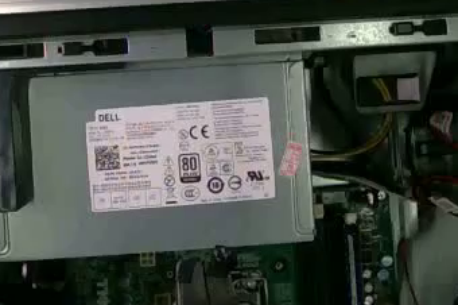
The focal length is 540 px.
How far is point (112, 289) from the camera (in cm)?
36.1
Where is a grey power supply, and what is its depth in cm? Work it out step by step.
Pixel: (182, 155)
Edge pixels: (32, 166), (308, 148)
Size in the image = sqrt((308 - 32)**2 + (166 - 148)**2) = 277 px
True size ~ 11.6 cm
Distance = focal length * true size / size in the image = 540 * 11.6 / 277 = 22.6 cm
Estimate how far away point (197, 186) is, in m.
0.224
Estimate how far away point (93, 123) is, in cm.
22.3
